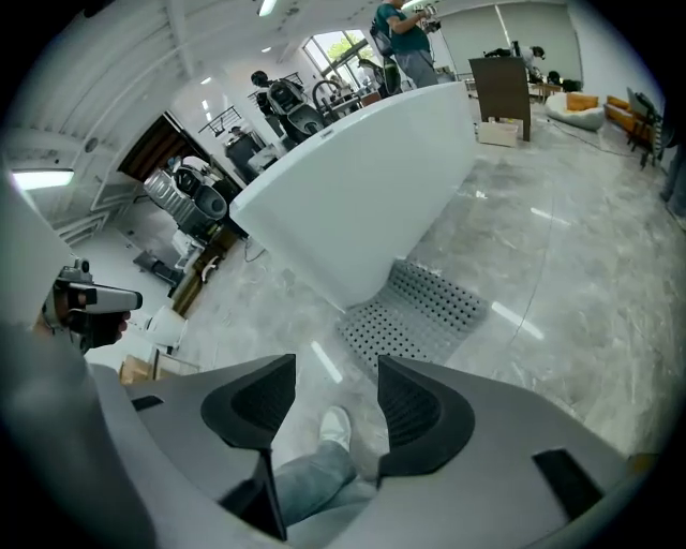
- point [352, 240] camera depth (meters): 0.485
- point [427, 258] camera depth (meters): 0.664
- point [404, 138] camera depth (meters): 0.420
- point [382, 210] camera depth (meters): 0.503
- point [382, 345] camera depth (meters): 0.522
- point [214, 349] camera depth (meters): 1.119
